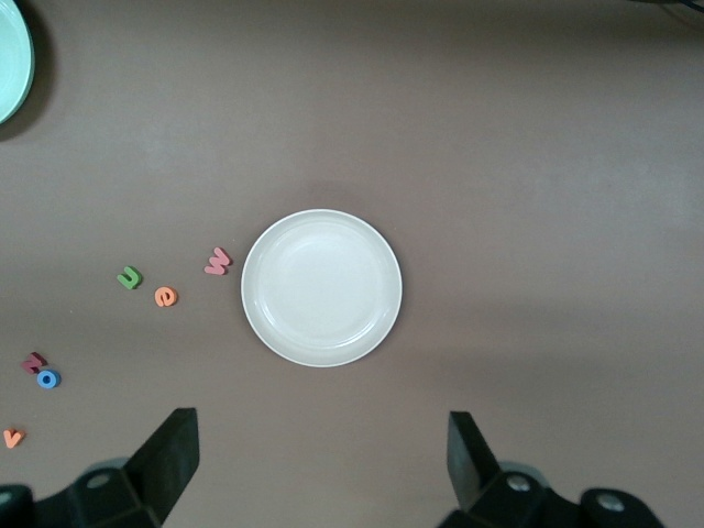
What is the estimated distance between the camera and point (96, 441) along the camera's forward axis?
59.0 cm

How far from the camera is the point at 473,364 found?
56.6 cm

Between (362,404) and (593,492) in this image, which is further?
(362,404)

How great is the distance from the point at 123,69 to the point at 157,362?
379 mm

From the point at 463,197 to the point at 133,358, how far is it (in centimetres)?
48.7

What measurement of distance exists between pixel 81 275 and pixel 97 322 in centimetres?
6.6

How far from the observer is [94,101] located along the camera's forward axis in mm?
530

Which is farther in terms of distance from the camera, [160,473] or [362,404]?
[362,404]

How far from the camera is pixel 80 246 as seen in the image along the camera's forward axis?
0.554 m

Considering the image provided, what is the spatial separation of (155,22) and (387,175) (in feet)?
1.118

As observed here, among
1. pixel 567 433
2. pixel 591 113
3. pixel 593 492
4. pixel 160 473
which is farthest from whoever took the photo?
pixel 567 433

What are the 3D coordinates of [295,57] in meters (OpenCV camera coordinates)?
(-0.073, -0.256, 0.520)

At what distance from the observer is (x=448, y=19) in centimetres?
51.3

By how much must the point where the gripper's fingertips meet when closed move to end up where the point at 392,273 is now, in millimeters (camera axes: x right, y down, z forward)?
(57, -50, 366)

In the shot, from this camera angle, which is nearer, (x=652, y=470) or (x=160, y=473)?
(x=160, y=473)

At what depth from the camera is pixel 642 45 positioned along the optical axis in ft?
1.686

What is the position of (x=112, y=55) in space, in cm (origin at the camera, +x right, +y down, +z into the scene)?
(-30.0, -26.1, 52.3)

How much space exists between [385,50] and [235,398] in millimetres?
492

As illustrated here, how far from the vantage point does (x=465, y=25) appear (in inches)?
20.21

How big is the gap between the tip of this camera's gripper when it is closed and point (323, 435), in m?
0.454

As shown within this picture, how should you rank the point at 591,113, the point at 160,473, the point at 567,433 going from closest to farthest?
the point at 160,473 < the point at 591,113 < the point at 567,433

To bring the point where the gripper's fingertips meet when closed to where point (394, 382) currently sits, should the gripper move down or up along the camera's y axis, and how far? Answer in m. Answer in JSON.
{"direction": "down", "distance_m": 0.097}

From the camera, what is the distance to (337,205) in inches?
21.37

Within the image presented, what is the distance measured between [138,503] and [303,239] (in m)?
0.443

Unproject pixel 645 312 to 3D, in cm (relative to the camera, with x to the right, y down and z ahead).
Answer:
(38.2, 6.2, 55.5)

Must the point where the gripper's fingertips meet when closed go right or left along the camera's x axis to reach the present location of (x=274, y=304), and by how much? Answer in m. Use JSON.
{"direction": "left", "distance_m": 0.092}

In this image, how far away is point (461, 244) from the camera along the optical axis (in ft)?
1.795
